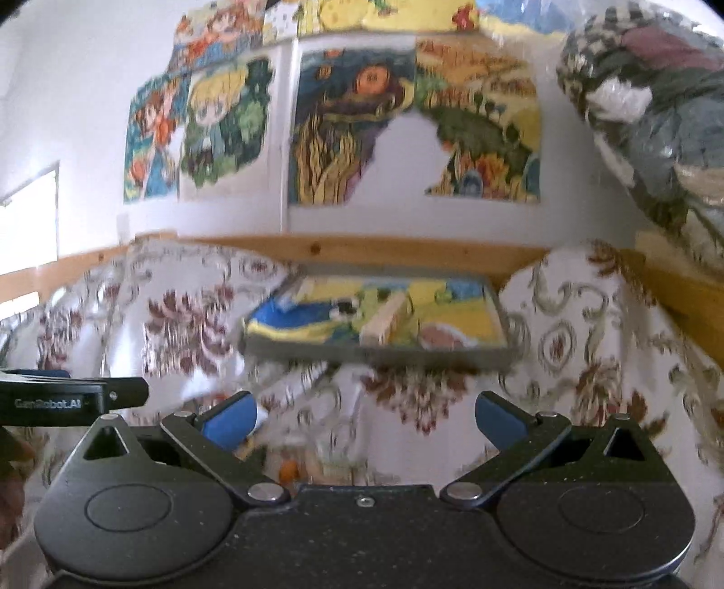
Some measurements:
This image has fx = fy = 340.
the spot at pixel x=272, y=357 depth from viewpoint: 44.2 cm.
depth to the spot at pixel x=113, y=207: 77.6 cm.
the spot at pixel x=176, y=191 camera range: 72.2 cm.
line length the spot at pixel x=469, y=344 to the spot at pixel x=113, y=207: 102.5 cm.
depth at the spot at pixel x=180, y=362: 40.2 cm.
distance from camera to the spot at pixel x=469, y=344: 42.2 cm.
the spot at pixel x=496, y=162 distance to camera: 59.0 cm.
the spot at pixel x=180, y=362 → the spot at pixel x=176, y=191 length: 54.2 cm.
